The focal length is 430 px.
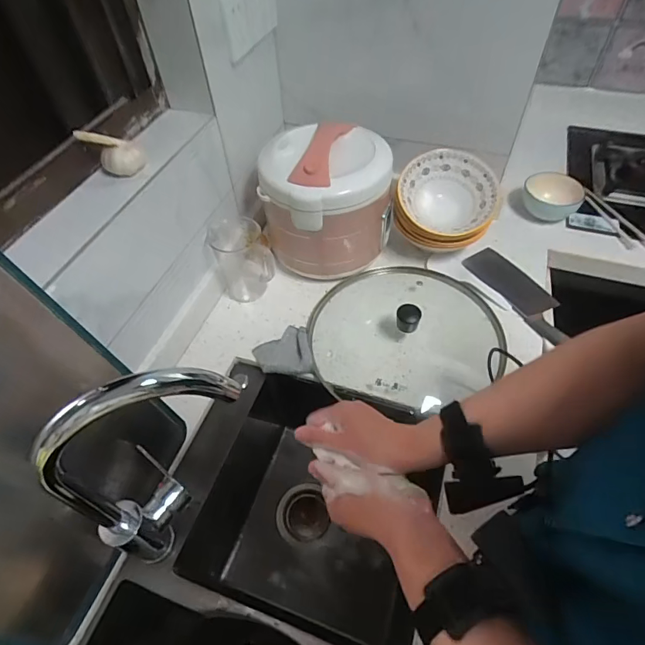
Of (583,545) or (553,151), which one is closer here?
(583,545)

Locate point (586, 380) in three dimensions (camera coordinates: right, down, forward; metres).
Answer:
(0.210, 0.047, 0.342)

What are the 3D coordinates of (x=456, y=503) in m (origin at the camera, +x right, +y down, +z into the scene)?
(0.126, 0.171, 0.405)

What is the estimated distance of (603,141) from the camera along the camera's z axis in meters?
1.064

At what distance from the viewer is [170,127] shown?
0.724 meters

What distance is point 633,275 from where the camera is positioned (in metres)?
0.852

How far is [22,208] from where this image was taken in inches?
20.23

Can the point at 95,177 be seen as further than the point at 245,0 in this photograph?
No

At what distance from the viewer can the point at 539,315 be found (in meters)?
0.747

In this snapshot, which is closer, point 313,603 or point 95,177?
point 95,177

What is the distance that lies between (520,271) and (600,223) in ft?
0.723

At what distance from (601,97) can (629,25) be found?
15.8cm

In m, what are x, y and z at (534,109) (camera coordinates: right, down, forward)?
(0.546, -0.549, 1.106)

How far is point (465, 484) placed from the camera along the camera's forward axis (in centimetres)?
41.1

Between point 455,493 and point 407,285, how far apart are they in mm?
465

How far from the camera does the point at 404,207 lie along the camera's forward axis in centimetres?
76.6

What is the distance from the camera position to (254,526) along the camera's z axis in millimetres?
753

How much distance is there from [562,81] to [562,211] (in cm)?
47.8

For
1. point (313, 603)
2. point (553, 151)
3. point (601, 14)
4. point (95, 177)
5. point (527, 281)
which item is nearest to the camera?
point (95, 177)

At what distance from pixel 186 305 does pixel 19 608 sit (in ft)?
1.438

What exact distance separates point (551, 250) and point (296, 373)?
56.5 centimetres

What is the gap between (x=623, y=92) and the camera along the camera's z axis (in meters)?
1.090

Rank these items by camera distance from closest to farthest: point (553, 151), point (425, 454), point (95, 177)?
point (425, 454)
point (95, 177)
point (553, 151)
